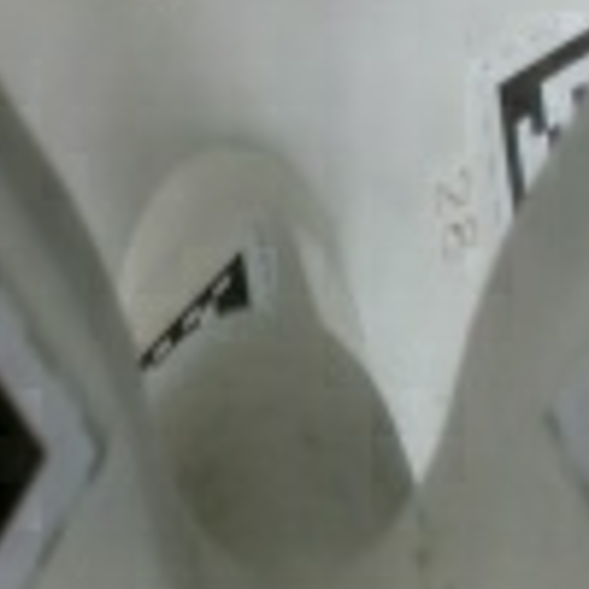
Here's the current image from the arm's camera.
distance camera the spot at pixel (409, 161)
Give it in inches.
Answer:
6.7 inches or so.
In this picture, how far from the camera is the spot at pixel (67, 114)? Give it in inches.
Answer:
Somewhere near 6.3 inches.
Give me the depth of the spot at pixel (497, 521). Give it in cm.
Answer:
About 6.3 centimeters from the camera.
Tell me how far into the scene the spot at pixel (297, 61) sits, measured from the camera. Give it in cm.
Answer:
The spot at pixel (297, 61) sits about 16.4 centimeters away.
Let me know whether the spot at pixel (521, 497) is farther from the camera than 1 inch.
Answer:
yes
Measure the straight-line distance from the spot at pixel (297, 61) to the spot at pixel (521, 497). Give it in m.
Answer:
About 0.106 meters, straight-line.
